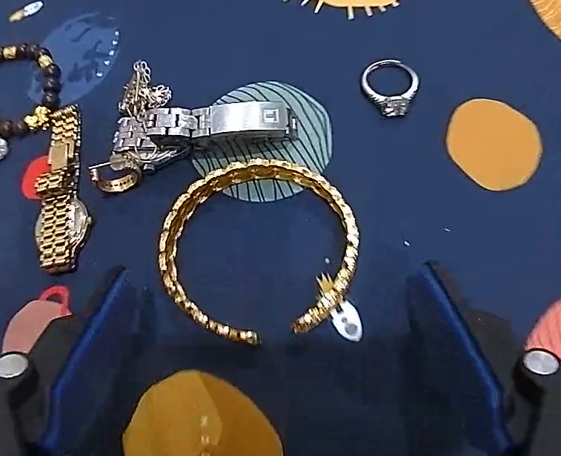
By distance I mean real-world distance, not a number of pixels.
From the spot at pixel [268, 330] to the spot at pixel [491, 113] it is 104 mm.
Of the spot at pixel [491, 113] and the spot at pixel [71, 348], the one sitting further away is the spot at pixel [491, 113].
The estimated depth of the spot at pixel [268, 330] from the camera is 132 mm.
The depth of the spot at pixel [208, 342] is 132 mm.
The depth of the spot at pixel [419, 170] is 143 mm.
